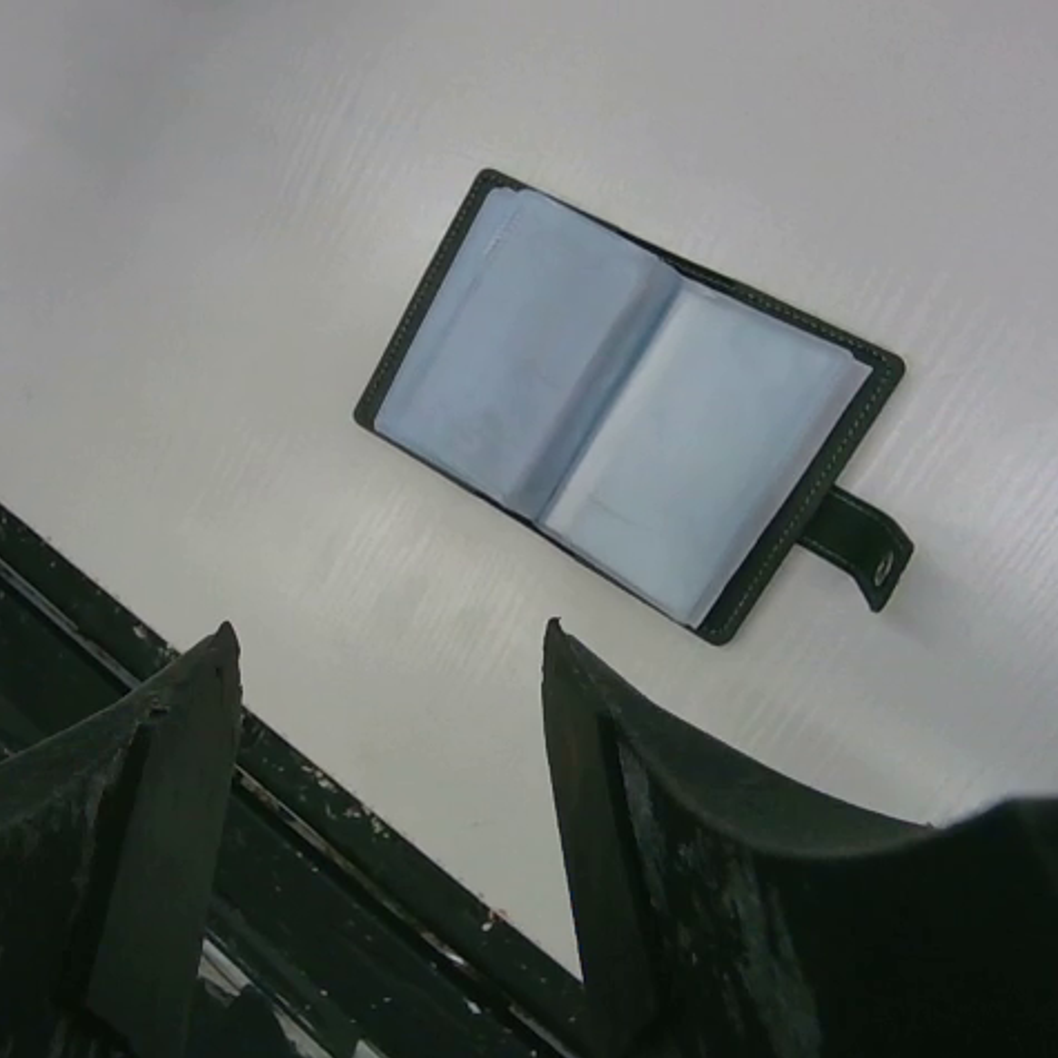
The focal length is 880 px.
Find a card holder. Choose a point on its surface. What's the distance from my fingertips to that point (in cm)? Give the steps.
Where the fingertips would meet: pixel (388, 655), depth ~ 14.9 cm
Card holder: pixel (653, 413), depth ~ 28.5 cm
Ahead = object depth - fingertip depth = 28.5 - 14.9 = 13.6 cm
Right of the fingertips ~ 8.1 cm
Down from the fingertips ~ -6.1 cm
Total distance = sqrt(ahead**2 + right**2 + down**2) = sqrt(13.6**2 + 8.1**2 + (-6.1)**2) = 17.0 cm
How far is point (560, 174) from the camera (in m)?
0.305
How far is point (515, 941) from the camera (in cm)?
32.0
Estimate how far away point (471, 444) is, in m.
0.311
